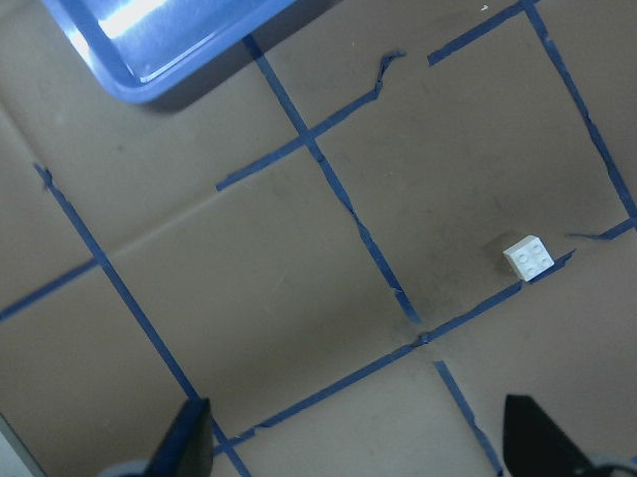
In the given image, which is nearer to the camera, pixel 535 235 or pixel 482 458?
pixel 535 235

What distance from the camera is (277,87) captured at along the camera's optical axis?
0.46 metres

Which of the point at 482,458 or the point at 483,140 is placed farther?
the point at 482,458

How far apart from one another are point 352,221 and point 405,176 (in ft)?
0.23

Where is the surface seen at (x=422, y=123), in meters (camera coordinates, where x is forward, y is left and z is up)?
(0.461, -0.100, 0.111)

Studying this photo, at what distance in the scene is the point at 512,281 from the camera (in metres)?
0.48

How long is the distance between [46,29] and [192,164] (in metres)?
0.18

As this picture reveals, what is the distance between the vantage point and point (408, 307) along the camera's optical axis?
19.22 inches

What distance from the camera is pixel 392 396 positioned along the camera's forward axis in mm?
502

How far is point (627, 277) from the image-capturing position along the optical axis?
0.48 m

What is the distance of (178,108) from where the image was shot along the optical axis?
1.501 feet

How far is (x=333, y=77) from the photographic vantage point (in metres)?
0.45

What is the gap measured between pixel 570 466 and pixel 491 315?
39.9 cm

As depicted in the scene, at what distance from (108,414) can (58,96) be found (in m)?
0.33

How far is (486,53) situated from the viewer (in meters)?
0.45

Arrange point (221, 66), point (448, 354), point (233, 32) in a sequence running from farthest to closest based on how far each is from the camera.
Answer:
point (448, 354) → point (221, 66) → point (233, 32)

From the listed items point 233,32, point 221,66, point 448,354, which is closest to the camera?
point 233,32

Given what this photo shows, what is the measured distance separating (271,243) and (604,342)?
358 mm

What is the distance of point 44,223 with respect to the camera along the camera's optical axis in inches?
18.62

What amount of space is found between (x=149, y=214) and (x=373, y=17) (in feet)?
0.94

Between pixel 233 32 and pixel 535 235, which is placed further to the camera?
pixel 535 235

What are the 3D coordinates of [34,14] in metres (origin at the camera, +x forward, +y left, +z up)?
(0.444, 0.264, 0.209)

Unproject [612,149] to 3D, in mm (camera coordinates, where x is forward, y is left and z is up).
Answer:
(466, -287, 87)
